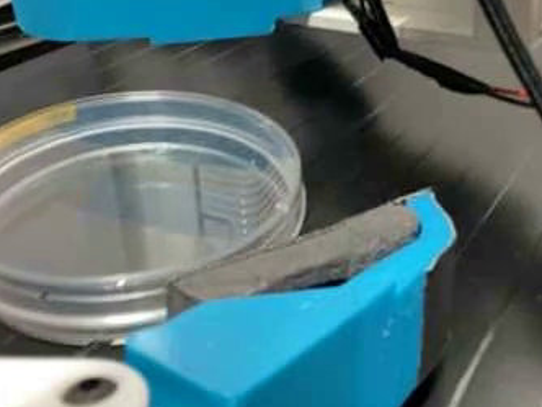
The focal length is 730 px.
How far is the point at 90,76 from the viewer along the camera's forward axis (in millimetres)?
296

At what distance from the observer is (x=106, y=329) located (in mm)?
167

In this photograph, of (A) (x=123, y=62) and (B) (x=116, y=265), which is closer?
(B) (x=116, y=265)

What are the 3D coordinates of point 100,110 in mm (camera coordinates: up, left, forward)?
(28, 52, 227)

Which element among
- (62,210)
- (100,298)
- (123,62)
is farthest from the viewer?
(123,62)

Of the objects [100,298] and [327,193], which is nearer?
[100,298]

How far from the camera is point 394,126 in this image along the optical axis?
26.6cm

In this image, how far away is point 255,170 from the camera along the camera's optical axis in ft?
0.711

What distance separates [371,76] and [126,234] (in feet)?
0.483

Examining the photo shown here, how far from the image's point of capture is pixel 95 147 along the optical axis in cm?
22.5

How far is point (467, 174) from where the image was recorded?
0.240 meters

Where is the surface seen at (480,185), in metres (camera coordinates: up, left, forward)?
(0.006, -0.068, 0.234)

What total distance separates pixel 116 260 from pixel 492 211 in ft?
0.365

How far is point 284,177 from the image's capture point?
20.2 cm

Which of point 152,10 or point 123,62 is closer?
point 152,10

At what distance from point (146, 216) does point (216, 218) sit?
0.019 m

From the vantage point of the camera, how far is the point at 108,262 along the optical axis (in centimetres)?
18.7

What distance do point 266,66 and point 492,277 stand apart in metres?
0.150

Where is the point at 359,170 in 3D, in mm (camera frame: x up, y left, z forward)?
(11, -29, 239)

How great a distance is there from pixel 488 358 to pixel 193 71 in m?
0.179

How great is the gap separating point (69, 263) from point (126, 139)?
0.177 ft

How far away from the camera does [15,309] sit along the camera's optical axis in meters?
0.169

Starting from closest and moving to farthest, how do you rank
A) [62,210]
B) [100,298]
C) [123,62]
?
[100,298], [62,210], [123,62]
